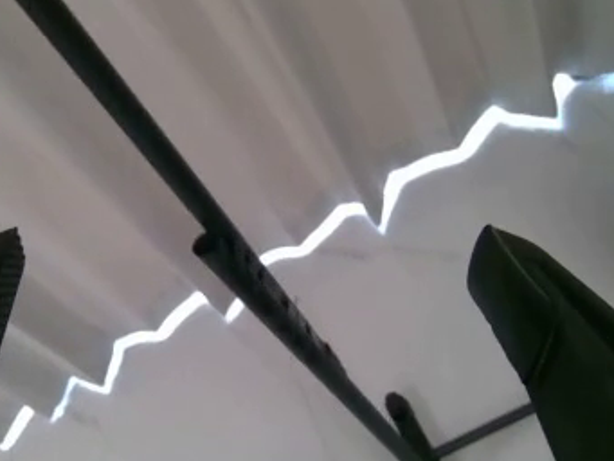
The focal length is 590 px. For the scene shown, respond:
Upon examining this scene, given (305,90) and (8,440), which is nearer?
(305,90)

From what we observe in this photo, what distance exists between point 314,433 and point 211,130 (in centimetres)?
60.7

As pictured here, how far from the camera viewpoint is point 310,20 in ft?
3.511

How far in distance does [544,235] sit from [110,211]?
819 millimetres

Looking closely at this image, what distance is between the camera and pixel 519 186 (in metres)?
1.270

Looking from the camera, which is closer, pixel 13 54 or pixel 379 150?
pixel 13 54

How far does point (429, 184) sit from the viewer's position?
1.364 metres

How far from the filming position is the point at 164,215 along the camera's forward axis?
118.3cm

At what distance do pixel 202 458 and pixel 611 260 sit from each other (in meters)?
0.830

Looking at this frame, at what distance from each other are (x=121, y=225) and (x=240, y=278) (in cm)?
77.9

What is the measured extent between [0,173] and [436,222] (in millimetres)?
875

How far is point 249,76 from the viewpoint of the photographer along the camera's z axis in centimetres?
109.5

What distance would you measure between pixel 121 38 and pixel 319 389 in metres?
0.743

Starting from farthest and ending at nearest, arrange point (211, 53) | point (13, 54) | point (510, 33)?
point (510, 33), point (211, 53), point (13, 54)

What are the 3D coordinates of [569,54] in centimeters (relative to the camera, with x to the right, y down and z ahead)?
(51.9, -35.2, 130.8)

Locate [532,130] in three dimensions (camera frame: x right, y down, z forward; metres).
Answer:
(0.463, -0.208, 1.344)

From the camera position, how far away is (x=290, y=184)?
1.283m

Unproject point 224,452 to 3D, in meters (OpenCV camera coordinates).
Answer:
(-0.164, 0.444, 1.135)

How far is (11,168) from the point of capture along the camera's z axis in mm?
982

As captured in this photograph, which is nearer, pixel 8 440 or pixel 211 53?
pixel 211 53

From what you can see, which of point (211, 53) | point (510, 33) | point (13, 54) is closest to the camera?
point (13, 54)

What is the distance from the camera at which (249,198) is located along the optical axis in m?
1.267

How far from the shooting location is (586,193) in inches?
47.32
